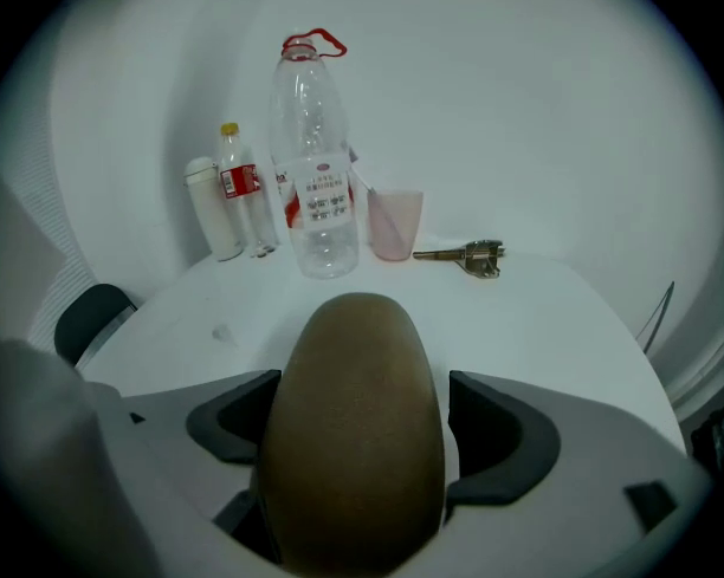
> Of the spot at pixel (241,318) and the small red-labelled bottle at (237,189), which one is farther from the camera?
The small red-labelled bottle at (237,189)
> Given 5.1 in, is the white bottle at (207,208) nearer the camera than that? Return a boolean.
False
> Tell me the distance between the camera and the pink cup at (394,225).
9.1 in
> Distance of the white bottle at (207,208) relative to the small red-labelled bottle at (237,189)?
3.7 in
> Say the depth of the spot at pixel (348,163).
6.9 in
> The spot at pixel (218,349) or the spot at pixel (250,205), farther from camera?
The spot at pixel (250,205)
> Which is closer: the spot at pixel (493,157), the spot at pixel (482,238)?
The spot at pixel (493,157)
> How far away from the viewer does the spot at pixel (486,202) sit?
9.3 in
